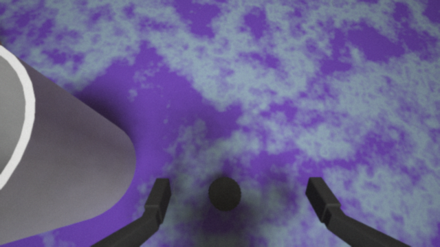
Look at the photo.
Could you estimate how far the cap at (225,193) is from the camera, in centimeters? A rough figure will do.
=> ~14 centimeters
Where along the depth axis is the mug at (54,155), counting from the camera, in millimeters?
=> ~76 millimeters
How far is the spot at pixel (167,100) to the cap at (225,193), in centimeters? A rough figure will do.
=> ~11 centimeters
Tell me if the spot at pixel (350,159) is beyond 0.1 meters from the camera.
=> Yes
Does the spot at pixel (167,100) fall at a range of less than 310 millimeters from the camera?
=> Yes
